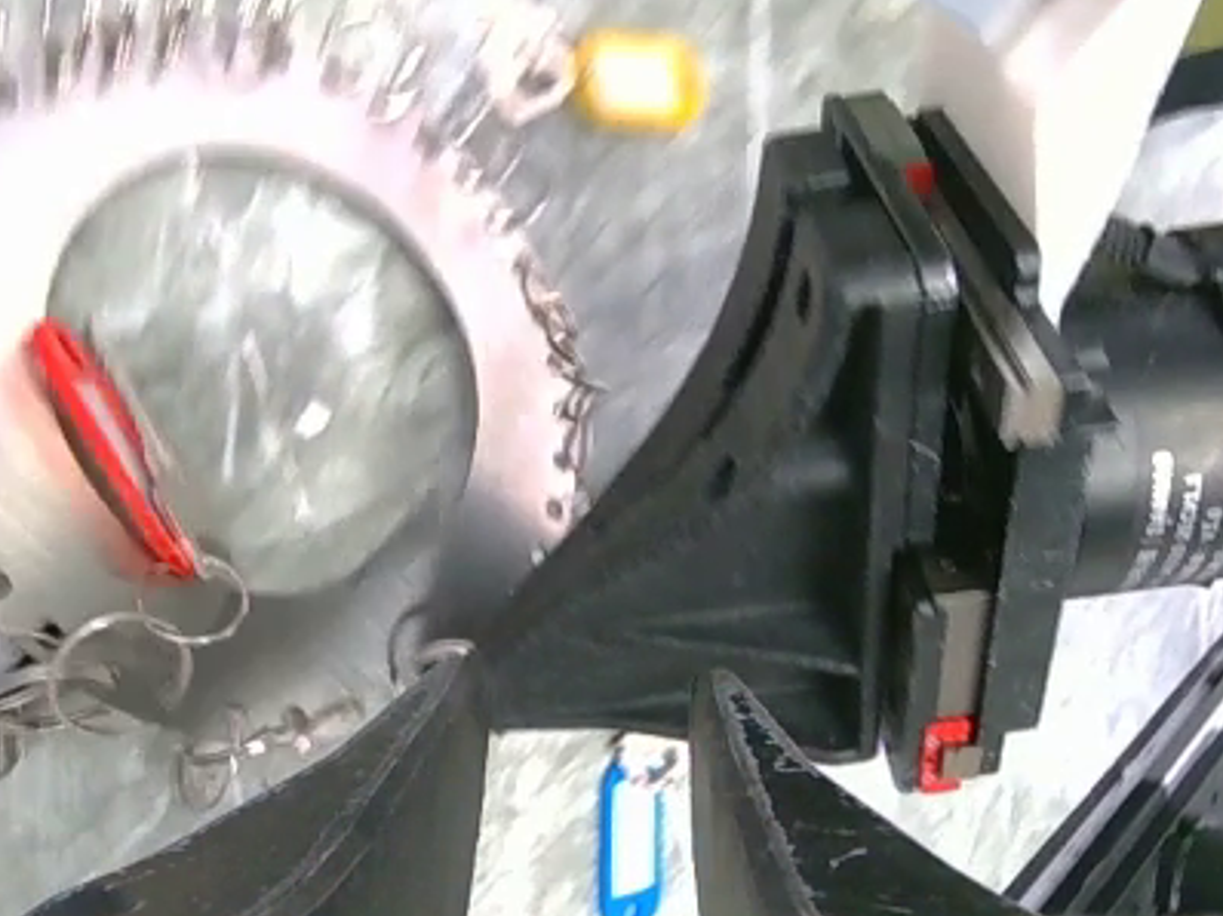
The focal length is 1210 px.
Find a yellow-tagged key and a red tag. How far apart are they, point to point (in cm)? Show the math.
Yellow-tagged key: pixel (640, 78), depth ≈ 31.3 cm
Red tag: pixel (99, 428), depth ≈ 21.0 cm
Gap in the image plane ≈ 13.9 cm
Depth gap = 31.3 − 21.0 = 10.3 cm
Total distance = √(gap in the image plane² + depth gap²) = √(13.9² + 10.3²) = 17.3 cm
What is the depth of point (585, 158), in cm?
30.3
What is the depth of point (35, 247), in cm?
21.1
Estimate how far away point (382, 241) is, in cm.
26.1
